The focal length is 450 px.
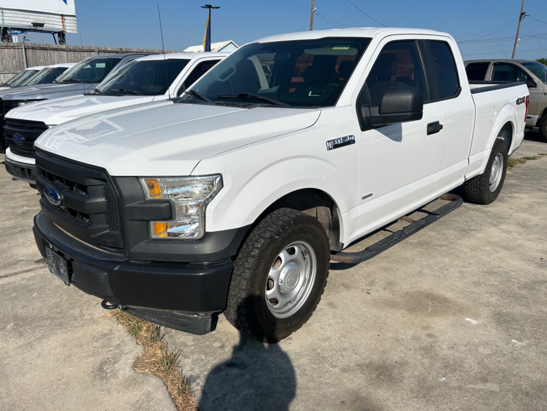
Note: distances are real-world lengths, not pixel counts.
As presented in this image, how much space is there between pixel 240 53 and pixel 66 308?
8.37 feet

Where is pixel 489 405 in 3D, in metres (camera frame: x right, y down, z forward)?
(1.14, 1.05, 2.38)

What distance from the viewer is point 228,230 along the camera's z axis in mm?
2320

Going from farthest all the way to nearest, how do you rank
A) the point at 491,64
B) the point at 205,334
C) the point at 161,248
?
the point at 491,64, the point at 205,334, the point at 161,248

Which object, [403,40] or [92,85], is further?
[92,85]

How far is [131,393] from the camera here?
8.16 ft

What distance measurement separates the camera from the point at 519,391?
2.48 metres

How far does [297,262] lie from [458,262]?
1.94 meters

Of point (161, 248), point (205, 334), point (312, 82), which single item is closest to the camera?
point (161, 248)

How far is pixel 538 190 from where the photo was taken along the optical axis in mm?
6598

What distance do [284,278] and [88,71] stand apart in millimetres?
7842

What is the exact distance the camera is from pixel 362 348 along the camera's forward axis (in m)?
2.87

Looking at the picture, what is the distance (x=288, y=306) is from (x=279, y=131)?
114 centimetres

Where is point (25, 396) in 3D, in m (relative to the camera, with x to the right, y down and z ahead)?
(-1.36, 1.04, 2.47)

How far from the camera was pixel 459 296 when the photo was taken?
3512mm

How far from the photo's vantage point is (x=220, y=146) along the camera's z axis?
244cm

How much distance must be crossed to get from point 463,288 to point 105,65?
7.92 metres

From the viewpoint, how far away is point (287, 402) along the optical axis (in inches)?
95.1

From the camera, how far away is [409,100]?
2.97 metres

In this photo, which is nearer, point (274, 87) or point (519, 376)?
point (519, 376)

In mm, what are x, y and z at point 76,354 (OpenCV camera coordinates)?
(-1231, 929, 2820)

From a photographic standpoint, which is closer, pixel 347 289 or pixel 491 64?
pixel 347 289

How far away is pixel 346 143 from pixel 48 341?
2.35 metres
